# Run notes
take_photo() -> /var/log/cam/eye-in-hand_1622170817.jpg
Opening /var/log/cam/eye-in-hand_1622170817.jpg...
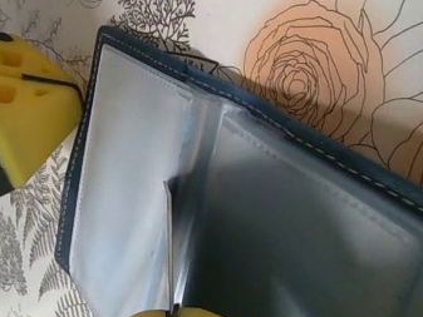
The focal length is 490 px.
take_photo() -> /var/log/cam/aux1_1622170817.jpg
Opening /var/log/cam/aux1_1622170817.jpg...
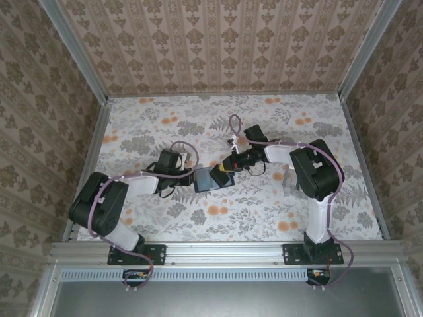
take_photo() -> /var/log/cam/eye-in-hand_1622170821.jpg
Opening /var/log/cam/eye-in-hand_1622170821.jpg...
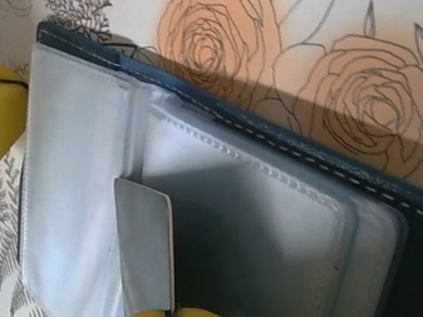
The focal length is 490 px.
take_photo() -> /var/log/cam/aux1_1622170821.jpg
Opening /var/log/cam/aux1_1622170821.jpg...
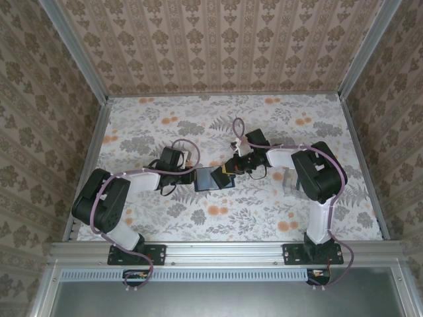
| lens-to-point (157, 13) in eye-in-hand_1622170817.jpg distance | 0.156m |
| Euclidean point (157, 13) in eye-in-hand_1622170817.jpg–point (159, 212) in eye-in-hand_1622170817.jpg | 0.064m |
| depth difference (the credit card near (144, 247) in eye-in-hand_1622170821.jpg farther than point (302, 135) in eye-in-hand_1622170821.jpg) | 0.022m |
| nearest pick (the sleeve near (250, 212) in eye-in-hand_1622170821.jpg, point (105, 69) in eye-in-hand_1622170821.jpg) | The sleeve near (250, 212) in eye-in-hand_1622170821.jpg |
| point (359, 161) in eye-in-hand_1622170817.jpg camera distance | 0.098m |
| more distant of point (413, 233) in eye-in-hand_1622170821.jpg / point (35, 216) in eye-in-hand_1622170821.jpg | Point (35, 216) in eye-in-hand_1622170821.jpg |
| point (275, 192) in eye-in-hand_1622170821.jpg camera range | 0.098m |
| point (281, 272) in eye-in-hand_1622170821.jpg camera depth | 0.098m |
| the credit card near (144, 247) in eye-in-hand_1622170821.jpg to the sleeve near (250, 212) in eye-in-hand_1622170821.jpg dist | 0.032m |
